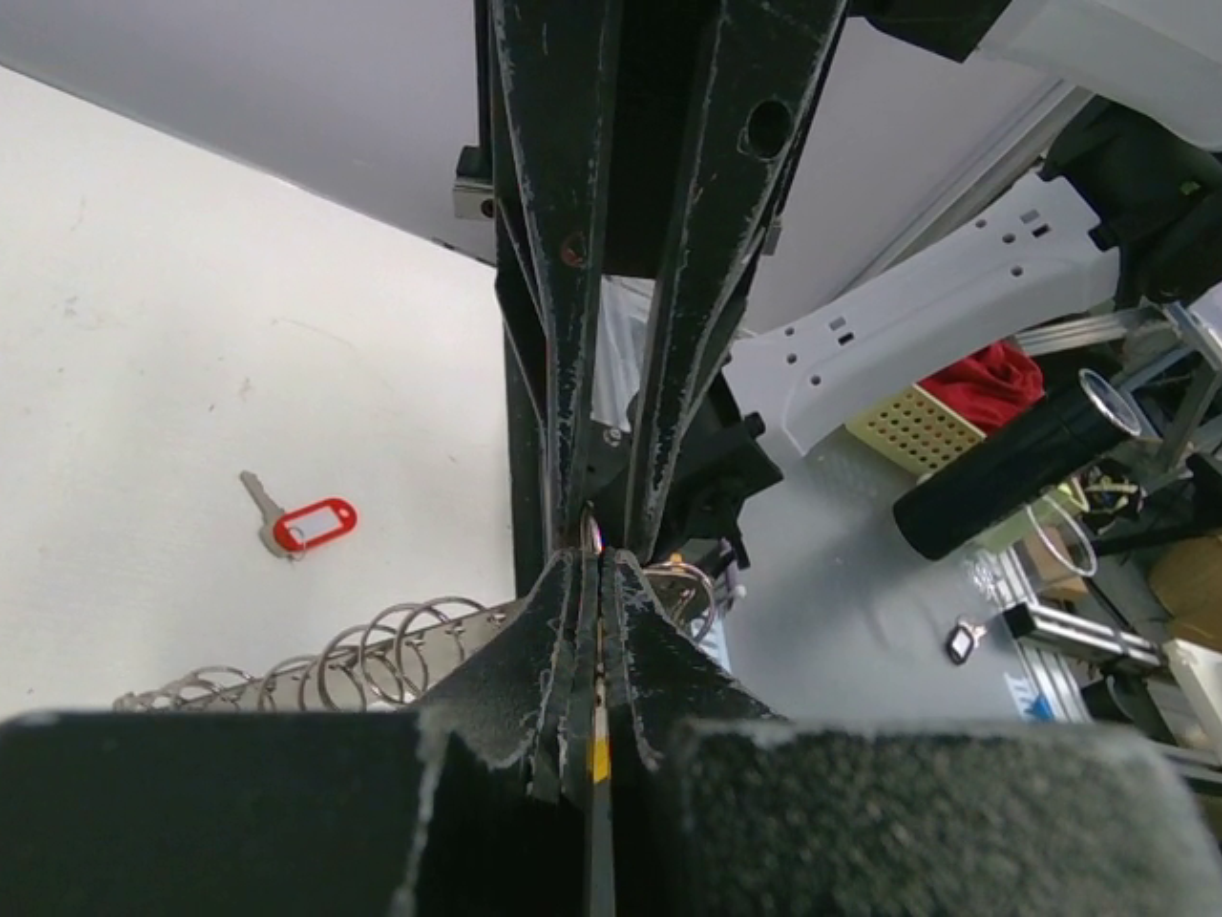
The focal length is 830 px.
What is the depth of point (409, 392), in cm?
53.6
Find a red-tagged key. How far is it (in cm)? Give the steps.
Pixel: (319, 524)
Edges: (275, 539), (356, 511)
Span in pixels = √((356 - 275)² + (539 - 511)²) = 86 px
Real span ≈ 4.6 cm
Depth = focal length × real span / span in pixels = 830 × 4.6 / 86 = 44.4 cm
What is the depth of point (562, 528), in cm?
16.0
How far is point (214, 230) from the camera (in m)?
0.52
